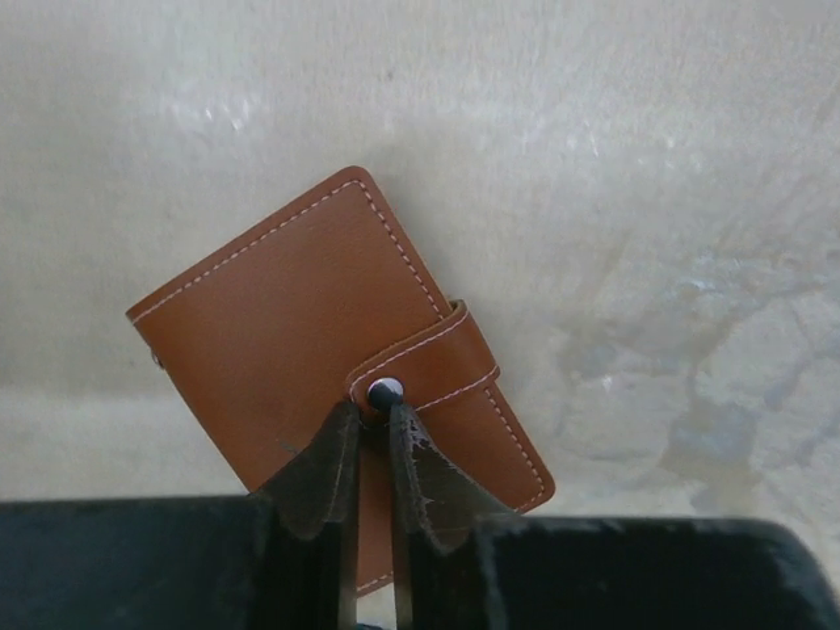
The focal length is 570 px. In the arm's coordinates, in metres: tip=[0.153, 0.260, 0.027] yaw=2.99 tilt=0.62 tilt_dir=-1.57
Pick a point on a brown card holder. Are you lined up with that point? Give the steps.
Brown card holder: pixel (310, 311)
Spot straight below the gripper: (385, 397)
Error right in the picture ≈ -0.018 m
Error up in the picture ≈ 0.030 m
Picture right, in the arm's axes = (cos(yaw), sin(yaw)) = (cos(2.99), sin(2.99)) = (-0.989, 0.151)
Picture up, in the arm's axes = (-sin(yaw), cos(yaw)) = (-0.151, -0.989)
Move = error right × picture right + error up × picture up = -0.018 × (-0.989, 0.151) + 0.030 × (-0.151, -0.989) = (0.013, -0.032) m
Target = tip + move = (0.153, 0.260) + (0.013, -0.032) = (0.166, 0.228) m
Distance to move = √(0.013² + (-0.032)²) = 0.035 m
Lined up (within 0.02 m)? 0.035 ≥ 0.02, so no
